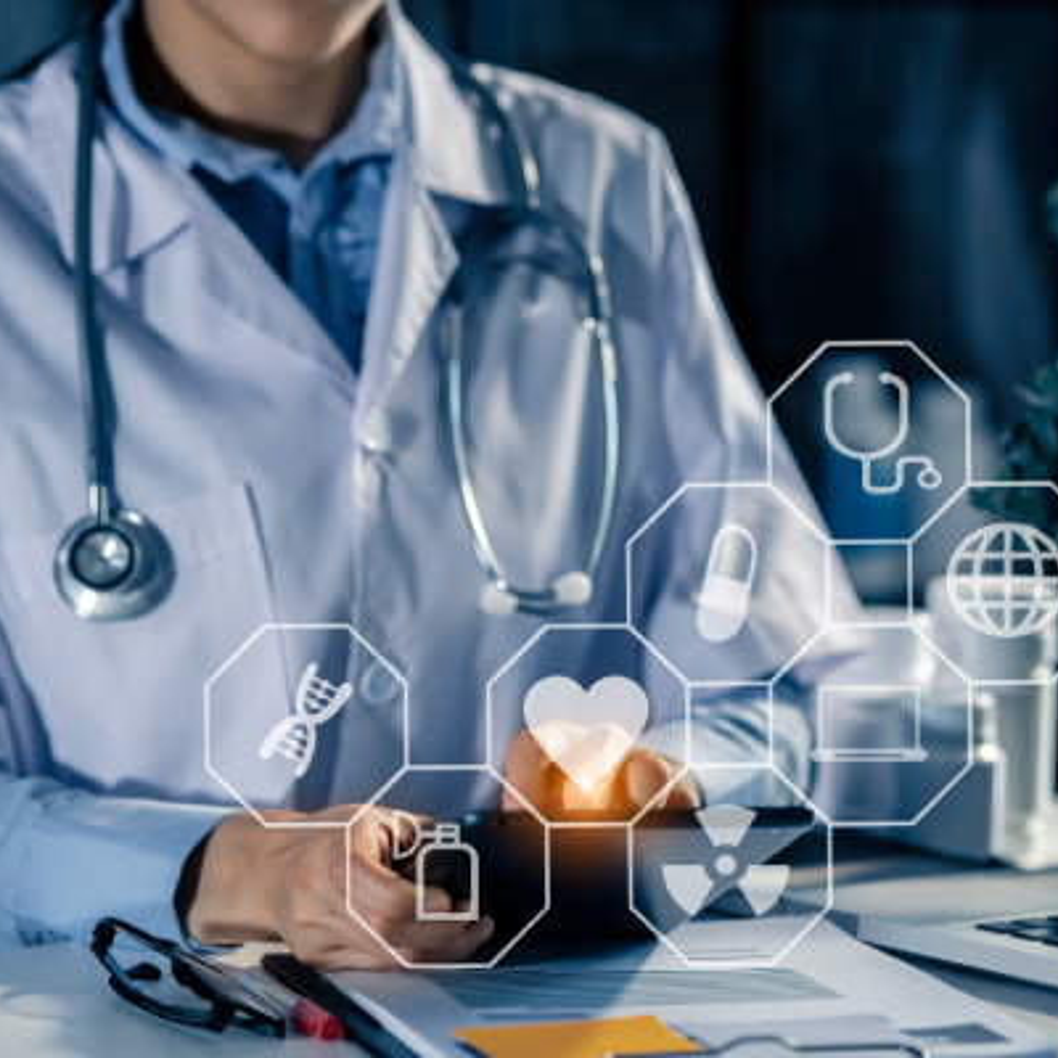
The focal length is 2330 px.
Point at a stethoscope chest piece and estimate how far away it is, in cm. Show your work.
Location: (115, 567)
Edge pixels: (56, 583), (170, 551)
Apparent size = sqrt((170 - 56)^2 + (583 - 551)^2) = 118 px
Actual size ≈ 5.4 cm
Distance from the camera = focal length * actual size / apparent size = 2330 * 5.4 / 118 = 106.6 cm
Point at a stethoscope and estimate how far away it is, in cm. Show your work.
Location: (141, 551)
Edge pixels: (88, 461), (607, 308)
Apparent size = sqrt((607 - 88)^2 + (461 - 308)^2) = 541 px
Actual size ≈ 25.0 cm
Distance from the camera = focal length * actual size / apparent size = 2330 * 25.0 / 541 = 107.7 cm
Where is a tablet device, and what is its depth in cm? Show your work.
Location: (614, 868)
Edge pixels: (427, 879), (813, 823)
Apparent size = sqrt((813 - 427)^2 + (879 - 823)^2) = 390 px
Actual size ≈ 14.3 cm
Distance from the camera = focal length * actual size / apparent size = 2330 * 14.3 / 390 = 85.4 cm
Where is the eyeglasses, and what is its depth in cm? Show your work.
Location: (191, 979)
Edge pixels: (91, 942), (284, 1032)
Apparent size = sqrt((284 - 91)^2 + (1032 - 942)^2) = 213 px
Actual size ≈ 7.5 cm
Distance from the camera = focal length * actual size / apparent size = 2330 * 7.5 / 213 = 82.0 cm
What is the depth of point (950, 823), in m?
1.09
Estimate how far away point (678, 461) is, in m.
1.30
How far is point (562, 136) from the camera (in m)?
1.31
